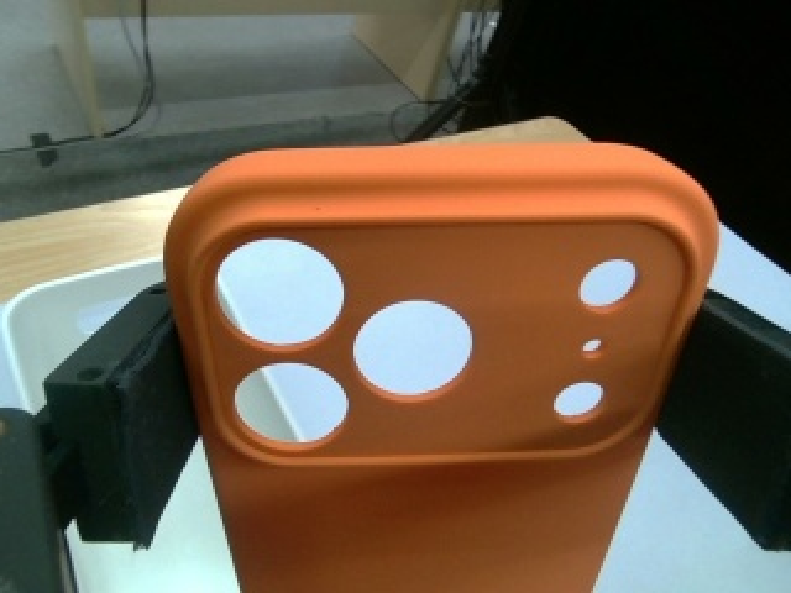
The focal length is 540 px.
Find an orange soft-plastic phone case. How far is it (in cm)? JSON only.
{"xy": [458, 492], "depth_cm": 8.3}
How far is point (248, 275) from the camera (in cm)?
41.0
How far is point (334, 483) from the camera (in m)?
0.081
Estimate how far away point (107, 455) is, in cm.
6.3
